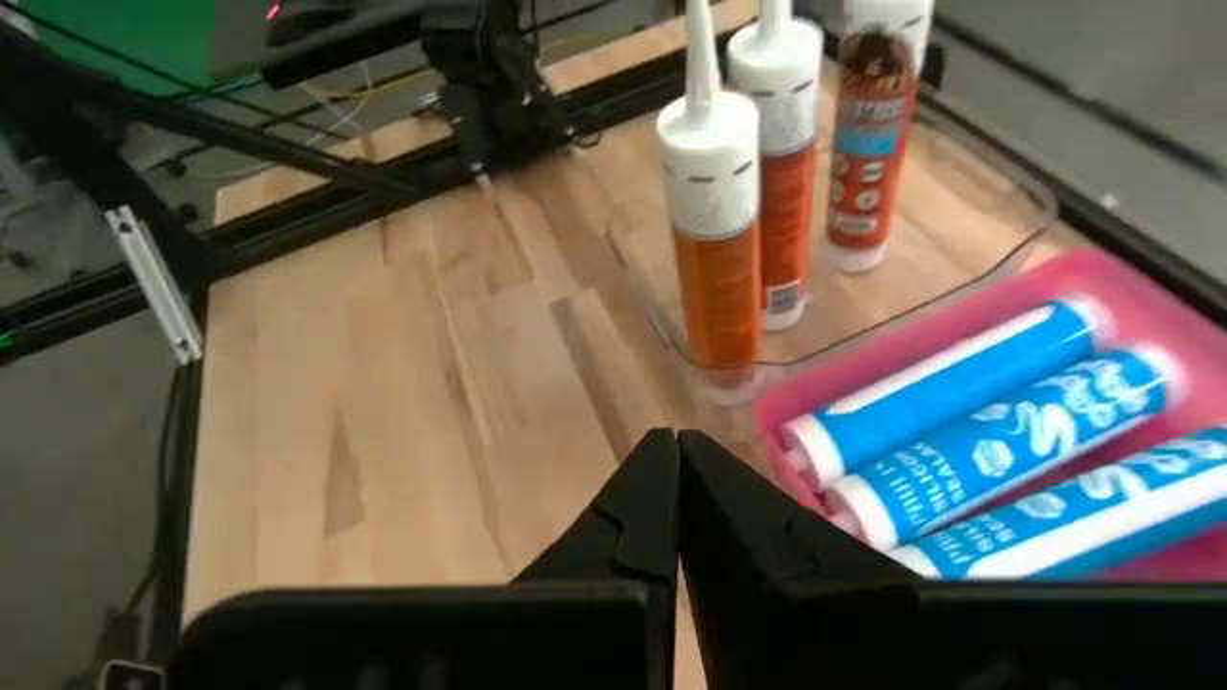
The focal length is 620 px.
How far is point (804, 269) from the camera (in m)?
0.439
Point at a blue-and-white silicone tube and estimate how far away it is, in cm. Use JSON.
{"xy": [840, 437], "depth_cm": 36.7}
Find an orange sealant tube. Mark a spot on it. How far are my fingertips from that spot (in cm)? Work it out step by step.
Where the fingertips would meet: pixel (683, 449), depth ≈ 10.9 cm
Orange sealant tube: pixel (710, 121), depth ≈ 28.2 cm
Ahead = object depth - fingertip depth = 28.2 - 10.9 = 17.3 cm
Right of the fingertips ≈ 2.9 cm
Down from the fingertips ≈ -12.0 cm
Total distance = √(ahead² + right² + down²) = √(17.3² + 2.9² + (-12.0)²) = 21.3 cm
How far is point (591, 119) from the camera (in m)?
0.692
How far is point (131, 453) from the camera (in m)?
0.528
